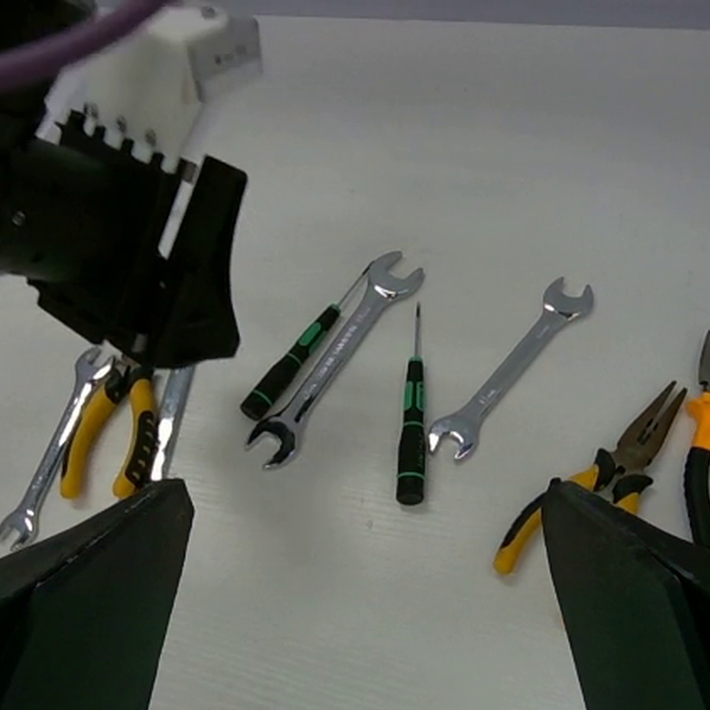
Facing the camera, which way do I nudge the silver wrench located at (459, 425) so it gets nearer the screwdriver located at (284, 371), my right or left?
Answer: right
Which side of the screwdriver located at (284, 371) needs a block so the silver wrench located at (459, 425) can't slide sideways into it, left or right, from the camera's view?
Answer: right
